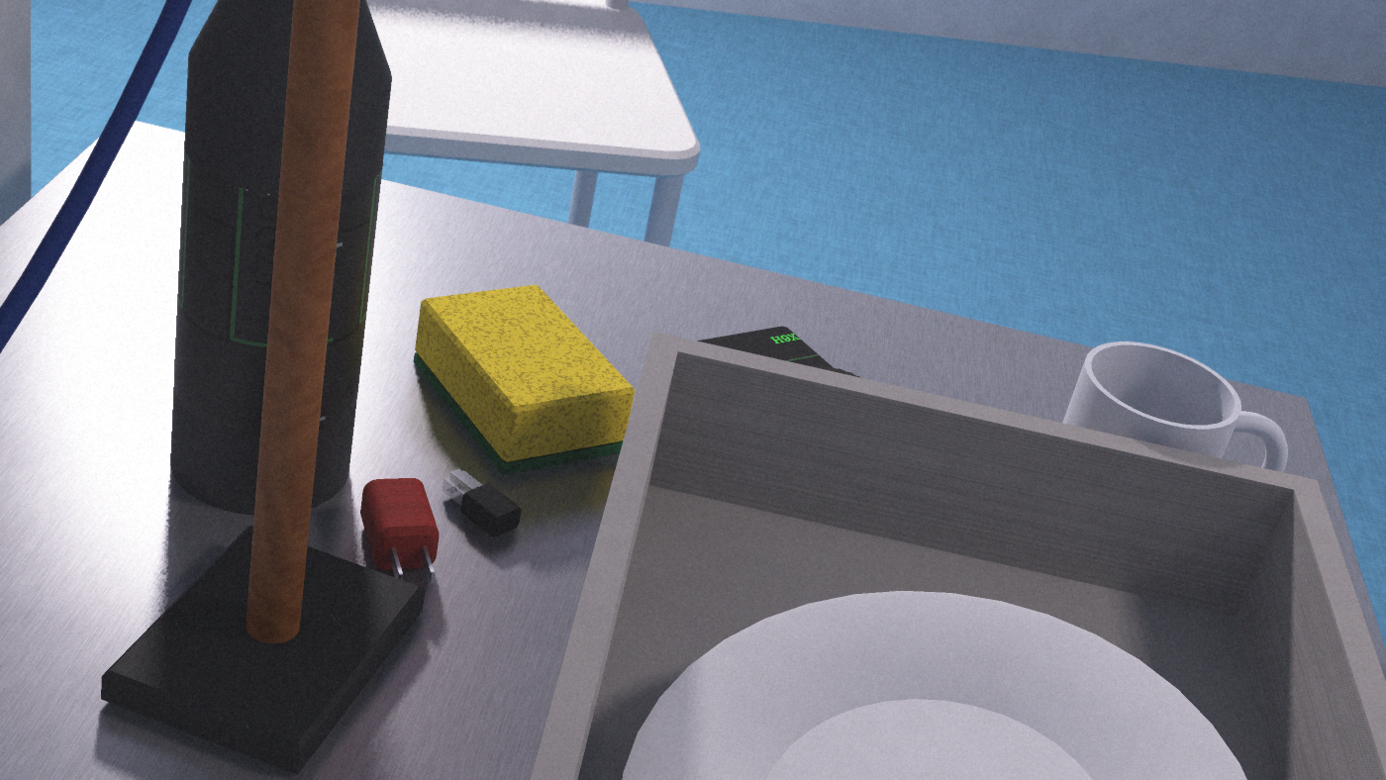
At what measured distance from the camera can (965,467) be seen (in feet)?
2.59

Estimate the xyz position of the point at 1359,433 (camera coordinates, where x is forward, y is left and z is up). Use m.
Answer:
(2.537, -0.949, -0.061)

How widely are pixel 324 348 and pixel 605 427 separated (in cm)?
23.6

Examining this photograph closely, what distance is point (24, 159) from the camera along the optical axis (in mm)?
1055

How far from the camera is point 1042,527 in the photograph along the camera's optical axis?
0.80m

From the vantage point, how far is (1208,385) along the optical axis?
33.02 inches

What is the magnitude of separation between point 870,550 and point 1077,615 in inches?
3.76

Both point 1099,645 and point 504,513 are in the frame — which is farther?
point 504,513

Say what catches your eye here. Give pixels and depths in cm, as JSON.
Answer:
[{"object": "plug", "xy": [482, 503], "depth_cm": 76.2}]

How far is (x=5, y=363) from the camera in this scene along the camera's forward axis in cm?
80.2

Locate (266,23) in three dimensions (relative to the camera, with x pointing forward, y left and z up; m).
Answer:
(0.643, 0.154, 0.132)

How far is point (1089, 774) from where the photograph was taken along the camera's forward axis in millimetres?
631

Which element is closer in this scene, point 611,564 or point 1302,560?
point 611,564

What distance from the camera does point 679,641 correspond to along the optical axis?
72.3 centimetres

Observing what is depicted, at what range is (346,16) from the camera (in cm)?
53.4

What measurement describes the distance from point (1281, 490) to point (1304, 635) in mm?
76

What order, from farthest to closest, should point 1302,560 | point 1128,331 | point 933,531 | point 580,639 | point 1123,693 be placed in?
point 1128,331 > point 933,531 > point 1302,560 > point 1123,693 > point 580,639

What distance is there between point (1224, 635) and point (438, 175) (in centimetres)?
201.8
